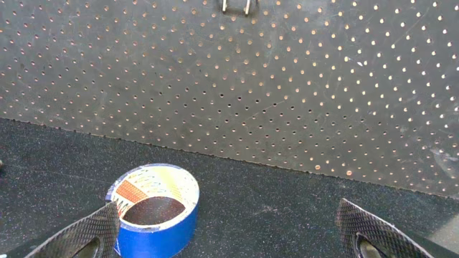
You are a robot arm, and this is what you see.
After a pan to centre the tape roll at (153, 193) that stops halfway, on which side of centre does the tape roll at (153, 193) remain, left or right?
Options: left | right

left

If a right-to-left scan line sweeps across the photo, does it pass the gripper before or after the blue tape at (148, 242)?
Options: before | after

before

